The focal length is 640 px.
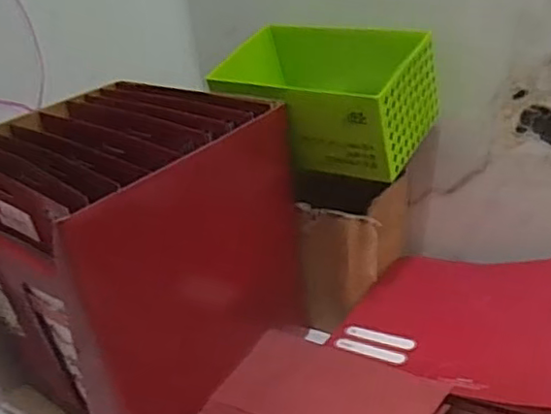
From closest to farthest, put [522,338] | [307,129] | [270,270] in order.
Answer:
[522,338] → [307,129] → [270,270]

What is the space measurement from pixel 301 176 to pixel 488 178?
18.0cm

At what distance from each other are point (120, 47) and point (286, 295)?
346mm

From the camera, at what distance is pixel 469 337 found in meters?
0.520

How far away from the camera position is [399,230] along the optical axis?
0.642m

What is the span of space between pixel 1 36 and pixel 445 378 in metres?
0.472

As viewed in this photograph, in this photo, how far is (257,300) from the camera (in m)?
0.679

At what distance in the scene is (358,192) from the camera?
1.939 feet

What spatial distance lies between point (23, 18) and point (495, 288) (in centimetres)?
47.7

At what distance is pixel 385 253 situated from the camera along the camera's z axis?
0.633 metres

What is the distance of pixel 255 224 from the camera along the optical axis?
0.654 meters

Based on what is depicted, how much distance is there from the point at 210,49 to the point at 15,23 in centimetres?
20.7

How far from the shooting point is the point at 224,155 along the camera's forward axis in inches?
23.77

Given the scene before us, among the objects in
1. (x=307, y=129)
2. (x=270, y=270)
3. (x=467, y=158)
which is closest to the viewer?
(x=307, y=129)

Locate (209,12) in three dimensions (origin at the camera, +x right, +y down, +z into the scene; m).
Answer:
(-0.069, -0.207, 0.714)

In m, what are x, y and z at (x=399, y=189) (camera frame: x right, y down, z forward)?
(0.121, -0.017, 0.621)

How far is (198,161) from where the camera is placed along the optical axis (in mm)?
577

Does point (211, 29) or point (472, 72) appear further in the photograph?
point (211, 29)

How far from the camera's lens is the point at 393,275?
630 mm

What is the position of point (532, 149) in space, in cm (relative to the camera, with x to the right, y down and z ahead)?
(23.1, -5.2, 56.7)

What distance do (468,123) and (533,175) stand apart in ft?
0.252

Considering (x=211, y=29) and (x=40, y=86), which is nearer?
(x=40, y=86)

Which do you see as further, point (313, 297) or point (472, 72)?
point (313, 297)
